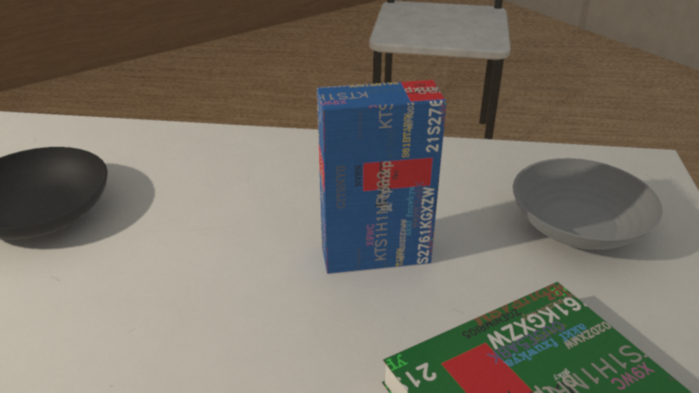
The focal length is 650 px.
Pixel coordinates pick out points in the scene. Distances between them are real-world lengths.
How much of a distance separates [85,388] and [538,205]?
1.372 feet

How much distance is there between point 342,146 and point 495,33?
176.0cm

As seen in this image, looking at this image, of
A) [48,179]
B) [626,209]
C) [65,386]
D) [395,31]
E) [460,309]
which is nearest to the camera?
[65,386]

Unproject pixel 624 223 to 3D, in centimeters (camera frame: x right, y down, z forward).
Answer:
(25.1, 2.5, 59.7)

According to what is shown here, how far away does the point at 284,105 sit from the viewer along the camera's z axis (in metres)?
2.69

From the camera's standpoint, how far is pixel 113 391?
0.45 m

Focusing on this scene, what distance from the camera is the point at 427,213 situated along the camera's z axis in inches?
20.84

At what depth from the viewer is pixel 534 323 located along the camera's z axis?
0.47 meters

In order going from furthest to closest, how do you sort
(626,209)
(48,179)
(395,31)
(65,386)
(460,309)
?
(395,31), (48,179), (626,209), (460,309), (65,386)

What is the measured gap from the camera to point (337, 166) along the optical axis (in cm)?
49.0

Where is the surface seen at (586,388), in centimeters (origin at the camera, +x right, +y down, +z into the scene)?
(15.4, 12.5, 42.4)

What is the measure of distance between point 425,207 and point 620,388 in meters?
0.19

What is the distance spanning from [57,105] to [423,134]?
8.389 ft

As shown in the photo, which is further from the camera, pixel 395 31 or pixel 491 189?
pixel 395 31

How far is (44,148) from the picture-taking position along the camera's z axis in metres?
0.65

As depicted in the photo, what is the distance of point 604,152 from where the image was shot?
0.71 m

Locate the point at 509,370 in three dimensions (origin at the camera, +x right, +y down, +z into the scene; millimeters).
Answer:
(106, 116, 436)

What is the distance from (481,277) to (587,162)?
0.589ft

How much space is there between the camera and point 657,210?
0.57m

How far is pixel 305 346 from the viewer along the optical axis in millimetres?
485

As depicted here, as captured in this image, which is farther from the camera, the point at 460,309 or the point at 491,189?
the point at 491,189

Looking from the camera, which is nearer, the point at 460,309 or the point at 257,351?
the point at 257,351
